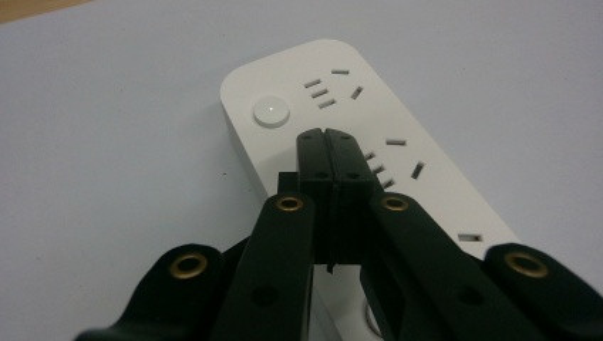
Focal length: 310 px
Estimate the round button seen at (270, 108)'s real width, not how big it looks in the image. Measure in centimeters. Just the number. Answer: 1.5
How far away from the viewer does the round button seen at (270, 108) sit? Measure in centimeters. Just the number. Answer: 12.8
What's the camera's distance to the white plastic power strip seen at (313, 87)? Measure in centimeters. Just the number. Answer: 13.5
